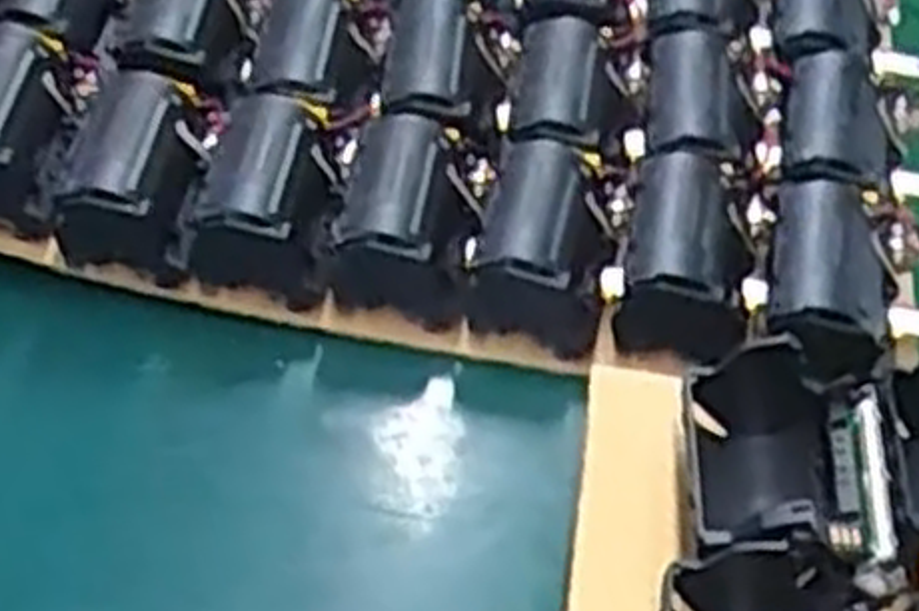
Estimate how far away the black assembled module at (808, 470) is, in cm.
41.0
